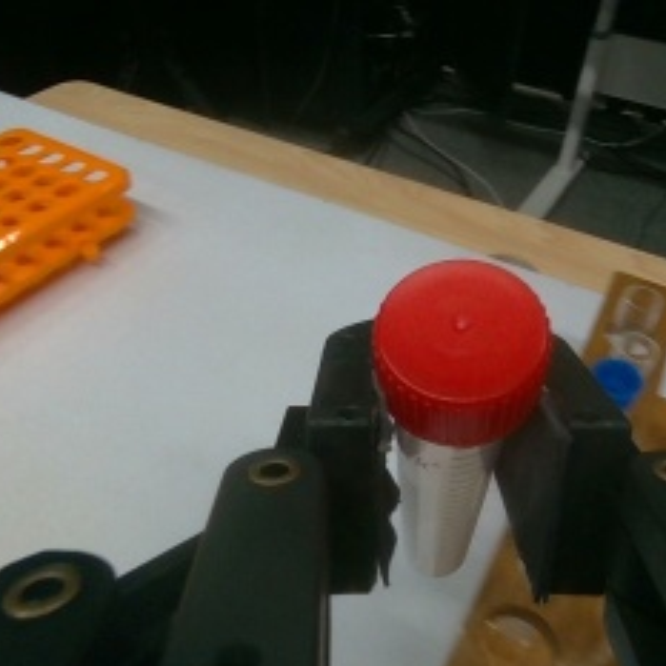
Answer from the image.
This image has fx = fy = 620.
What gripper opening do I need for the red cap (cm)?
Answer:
approx. 2.2 centimeters
